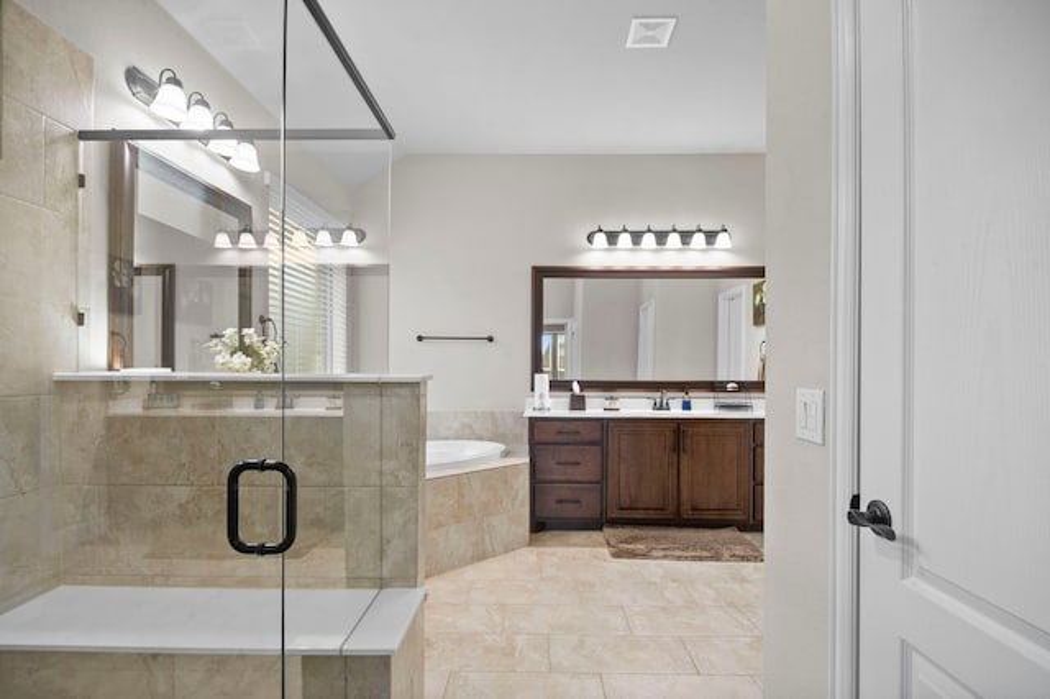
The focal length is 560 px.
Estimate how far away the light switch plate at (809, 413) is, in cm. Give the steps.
Edges: (810, 388), (810, 442)
Actual size ~ 11.7 cm
Size in pixels = 442 - 388 = 54 px
Distance = focal length * actual size / size in pixels = 560 * 11.7 / 54 = 121.3 cm
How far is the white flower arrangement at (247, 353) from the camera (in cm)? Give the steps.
Edges: (205, 347), (280, 350)
Actual size ~ 18.7 cm
Size in pixels = sqrt((280 - 205)**2 + (350 - 347)**2) = 75 px
Distance = focal length * actual size / size in pixels = 560 * 18.7 / 75 = 139.6 cm
